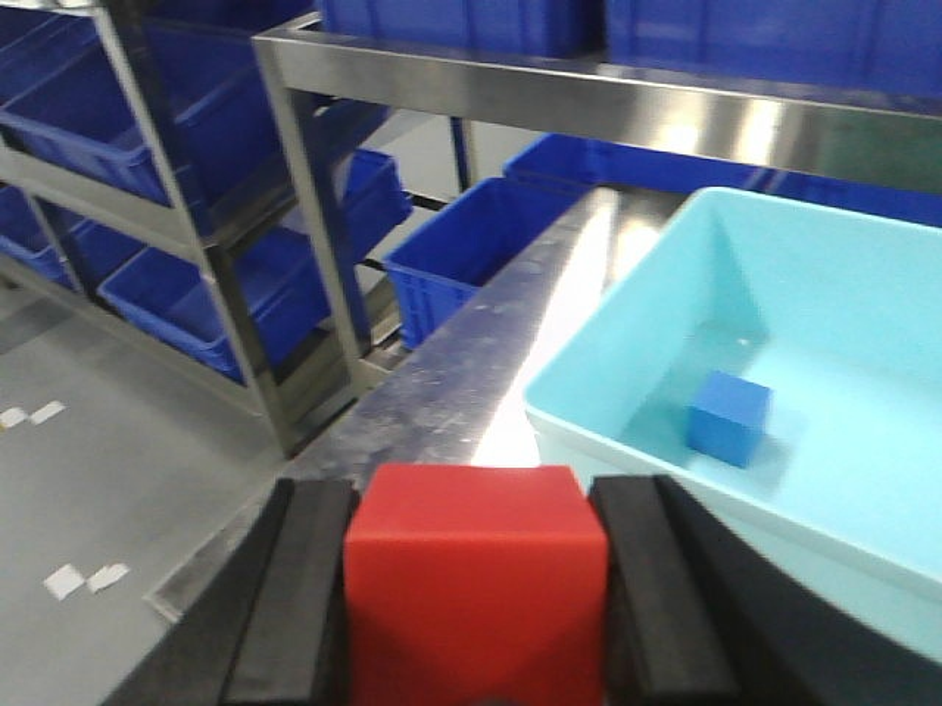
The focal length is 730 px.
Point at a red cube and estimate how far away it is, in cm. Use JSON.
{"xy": [474, 565], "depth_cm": 9.4}
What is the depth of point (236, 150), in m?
1.24
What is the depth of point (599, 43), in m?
0.77
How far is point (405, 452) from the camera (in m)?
0.45
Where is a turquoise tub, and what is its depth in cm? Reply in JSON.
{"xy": [663, 325], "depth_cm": 46.1}
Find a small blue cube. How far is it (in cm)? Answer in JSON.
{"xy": [732, 416], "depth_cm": 39.7}
